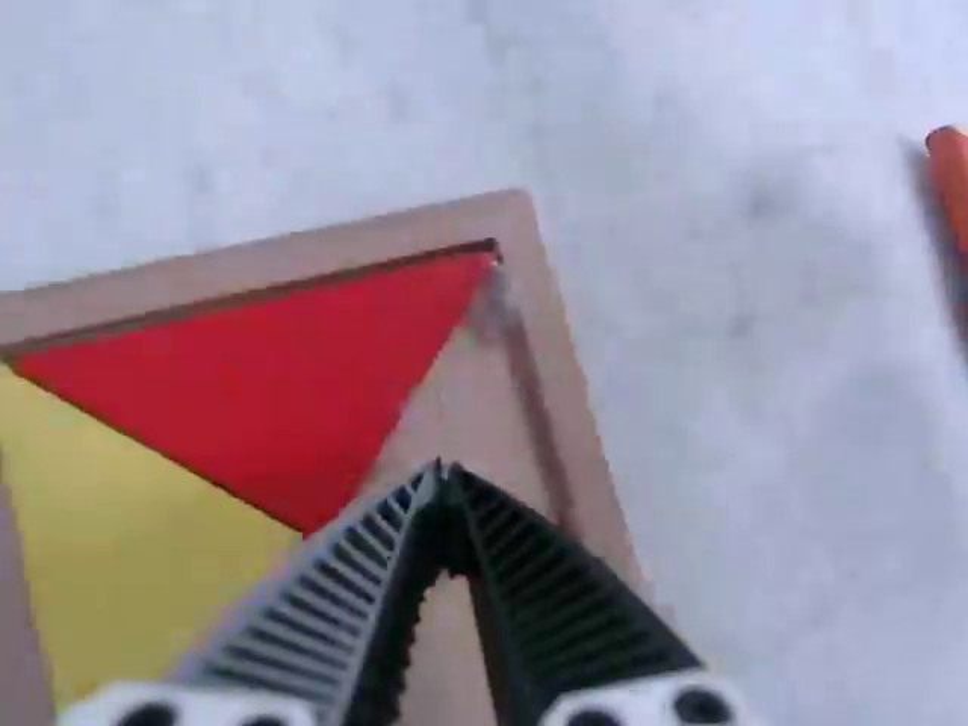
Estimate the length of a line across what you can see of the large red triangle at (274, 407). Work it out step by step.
Physical span ≈ 4.8 cm
Edges: (250, 299), (303, 531)
Span in pixels = √((303 − 250)² + (531 − 299)²) = 238 px
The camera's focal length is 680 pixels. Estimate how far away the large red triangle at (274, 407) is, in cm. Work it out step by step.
Distance from the camera = focal length × physical span / span in pixels = 680 × 4.8 / 238 = 13.7 cm
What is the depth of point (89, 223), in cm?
14.1
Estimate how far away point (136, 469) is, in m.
0.13
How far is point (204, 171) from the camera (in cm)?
14.6
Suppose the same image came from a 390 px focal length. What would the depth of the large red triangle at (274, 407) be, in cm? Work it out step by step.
Distance from the camera = focal length × physical span / span in pixels = 390 × 4.8 / 238 = 7.9 cm
